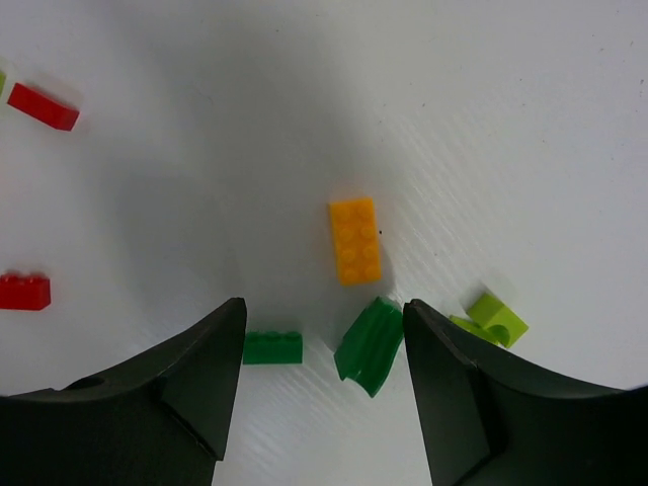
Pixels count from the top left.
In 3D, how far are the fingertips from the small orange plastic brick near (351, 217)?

approx. 35 mm

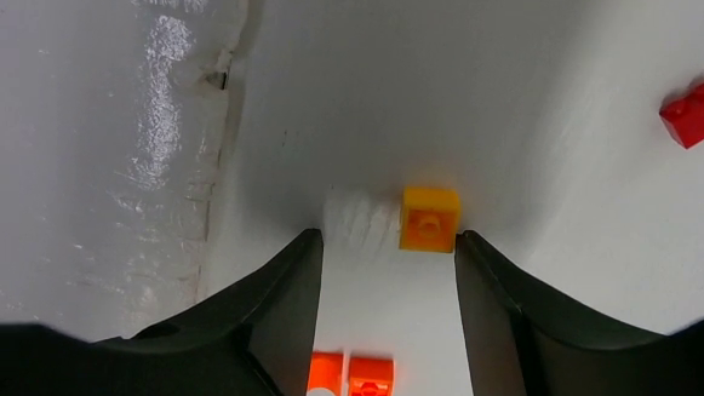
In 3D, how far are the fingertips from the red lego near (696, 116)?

approx. 93 mm

